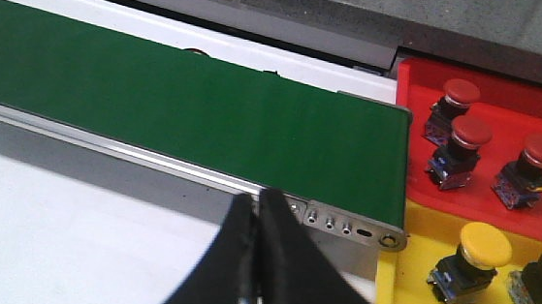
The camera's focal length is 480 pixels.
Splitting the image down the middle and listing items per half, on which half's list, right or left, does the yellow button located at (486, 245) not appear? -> left
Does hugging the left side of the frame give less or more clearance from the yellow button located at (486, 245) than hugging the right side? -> more
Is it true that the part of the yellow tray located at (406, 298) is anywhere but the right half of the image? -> no
